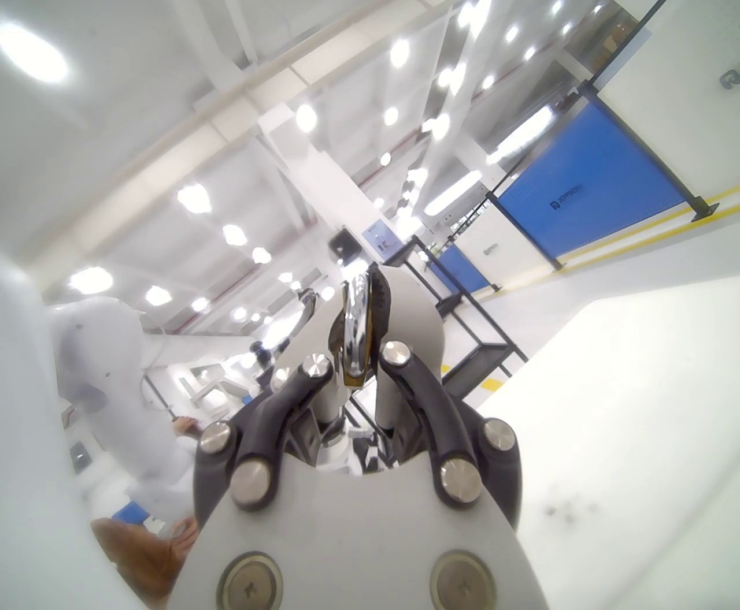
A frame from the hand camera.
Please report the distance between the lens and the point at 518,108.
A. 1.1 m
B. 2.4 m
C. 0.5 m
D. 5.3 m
D.
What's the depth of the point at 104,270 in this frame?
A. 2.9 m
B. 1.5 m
A.
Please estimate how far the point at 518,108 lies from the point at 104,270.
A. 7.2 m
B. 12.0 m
A.
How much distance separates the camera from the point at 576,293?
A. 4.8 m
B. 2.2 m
B.
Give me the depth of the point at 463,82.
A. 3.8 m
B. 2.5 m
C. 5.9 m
A.
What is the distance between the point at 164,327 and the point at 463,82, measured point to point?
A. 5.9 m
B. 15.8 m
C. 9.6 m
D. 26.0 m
A.
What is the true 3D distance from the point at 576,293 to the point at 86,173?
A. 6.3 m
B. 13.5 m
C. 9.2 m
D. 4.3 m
D.
